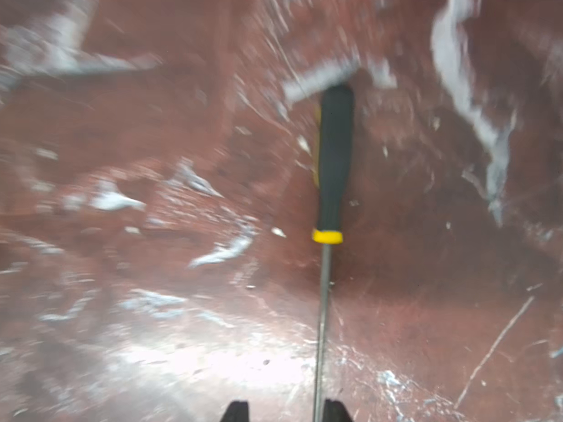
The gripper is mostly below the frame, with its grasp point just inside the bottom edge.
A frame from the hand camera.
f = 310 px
The arm's lateral step to align the jaws with the thin grey shaft is 2 cm right.
Seen from the wrist camera, the thin grey shaft sits off the gripper axis vertically, at 2 cm up.
The approach-axis offset between the TCP and the thin grey shaft is 6 cm.
